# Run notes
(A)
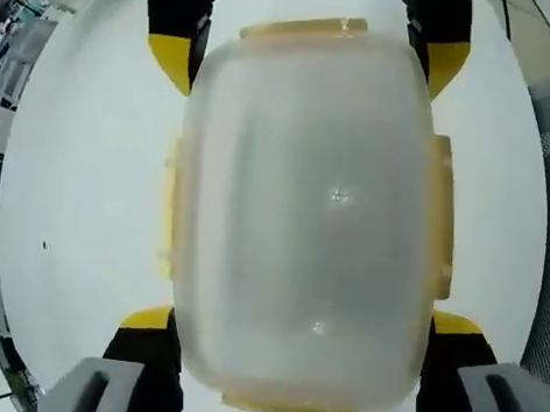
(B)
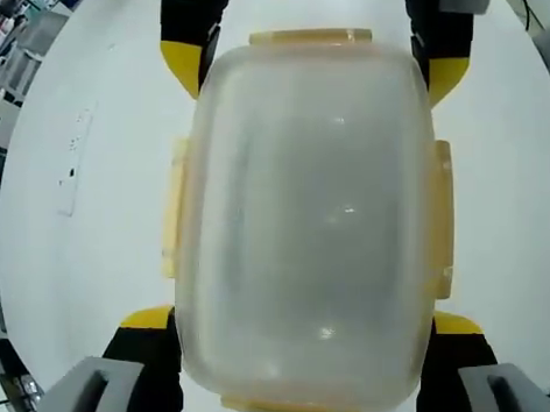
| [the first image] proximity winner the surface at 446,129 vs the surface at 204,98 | The surface at 204,98 |
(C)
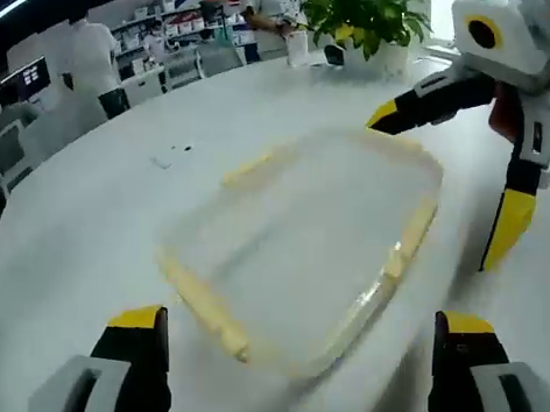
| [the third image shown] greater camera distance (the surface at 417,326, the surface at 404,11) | The surface at 404,11 |
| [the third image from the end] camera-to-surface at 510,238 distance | 120 millimetres |
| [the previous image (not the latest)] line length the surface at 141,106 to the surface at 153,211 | 115 millimetres |
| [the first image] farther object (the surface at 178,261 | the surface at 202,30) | The surface at 178,261 |
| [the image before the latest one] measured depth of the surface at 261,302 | 112 millimetres |
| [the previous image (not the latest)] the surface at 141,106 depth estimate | 216 millimetres |
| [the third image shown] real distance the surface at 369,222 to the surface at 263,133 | 238 millimetres |
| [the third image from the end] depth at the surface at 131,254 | 196 millimetres |
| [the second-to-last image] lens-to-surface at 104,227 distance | 208 millimetres |
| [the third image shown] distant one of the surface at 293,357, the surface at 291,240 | The surface at 291,240 |
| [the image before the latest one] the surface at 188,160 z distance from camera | 114 millimetres |
